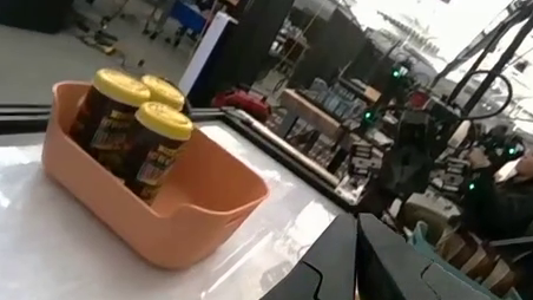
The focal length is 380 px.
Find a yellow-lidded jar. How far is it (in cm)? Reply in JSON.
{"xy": [162, 128], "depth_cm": 33.0}
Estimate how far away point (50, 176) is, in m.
0.356
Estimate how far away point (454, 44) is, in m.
3.983
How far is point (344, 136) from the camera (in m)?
1.817
